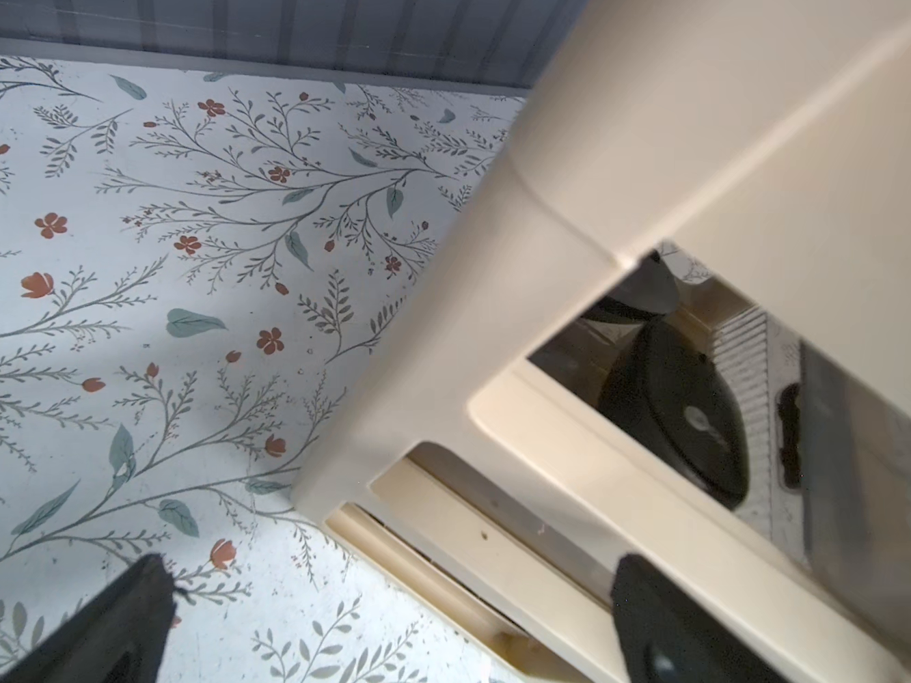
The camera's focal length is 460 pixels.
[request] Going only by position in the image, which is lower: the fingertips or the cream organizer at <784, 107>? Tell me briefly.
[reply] In the image, the fingertips appear lower than the cream organizer at <784, 107>.
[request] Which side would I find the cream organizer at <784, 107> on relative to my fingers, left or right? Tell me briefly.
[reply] For alignment with the cream organizer at <784, 107>, the direction of travel is right.
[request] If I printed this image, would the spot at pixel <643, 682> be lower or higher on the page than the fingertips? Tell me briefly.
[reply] The spot at pixel <643, 682> is lower in the image.
